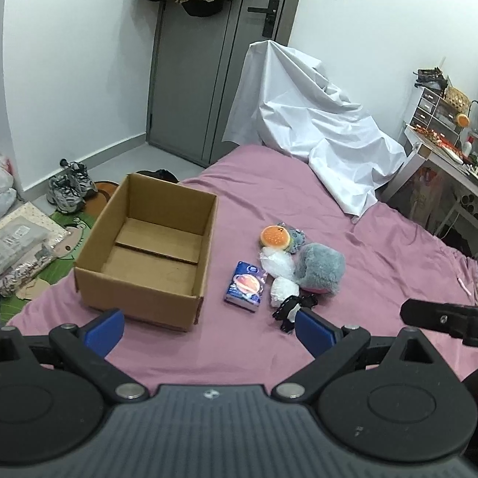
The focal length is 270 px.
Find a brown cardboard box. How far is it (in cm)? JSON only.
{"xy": [142, 261], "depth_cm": 40.2}
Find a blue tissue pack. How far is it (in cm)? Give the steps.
Position in the image: (246, 286)
Opposite edges: (231, 280), (262, 291)
Size in pixels = √((262 - 231)² + (291 - 280)²) = 33 px
True size ≈ 4.7 cm
Depth = focal length × true size / size in pixels = 270 × 4.7 / 33 = 38.5 cm
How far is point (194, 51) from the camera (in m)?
1.144
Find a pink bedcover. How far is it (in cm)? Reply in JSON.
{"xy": [396, 263], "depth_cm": 47.5}
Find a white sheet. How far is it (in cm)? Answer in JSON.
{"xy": [287, 108], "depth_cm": 75.1}
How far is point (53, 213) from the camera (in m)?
1.048
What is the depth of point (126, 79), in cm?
121.3
